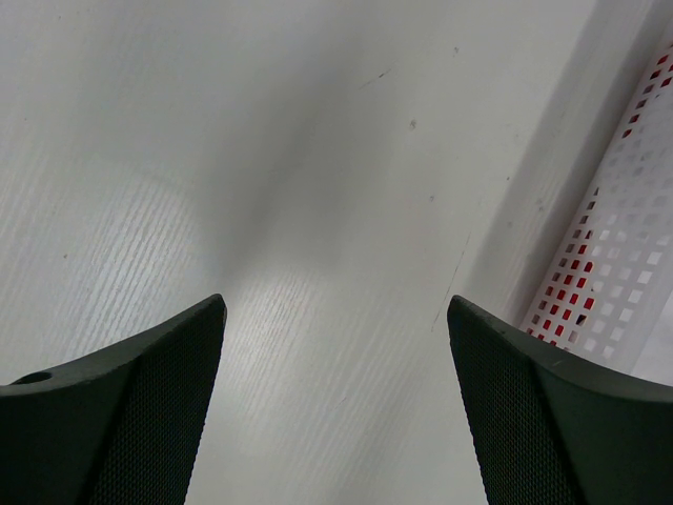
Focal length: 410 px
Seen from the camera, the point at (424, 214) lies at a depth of 262 millimetres.
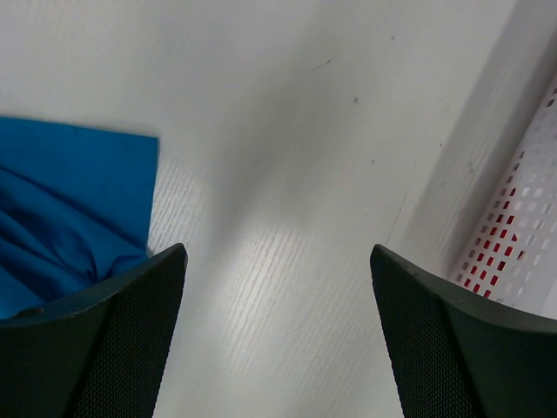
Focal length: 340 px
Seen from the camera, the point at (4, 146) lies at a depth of 220 millimetres.
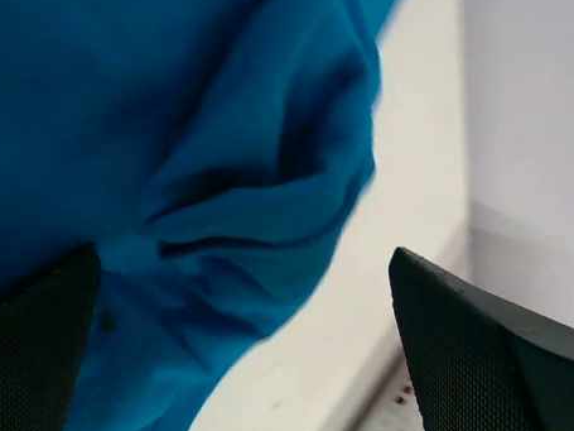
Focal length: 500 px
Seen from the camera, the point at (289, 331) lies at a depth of 268 millimetres.
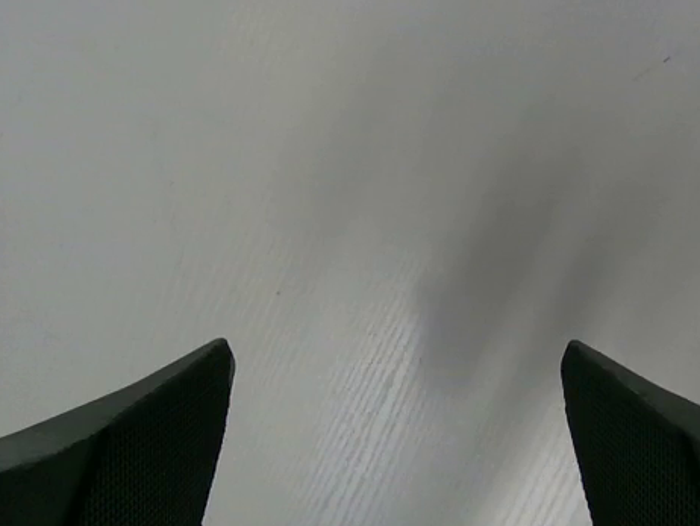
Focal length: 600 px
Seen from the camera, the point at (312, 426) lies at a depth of 281 millimetres.
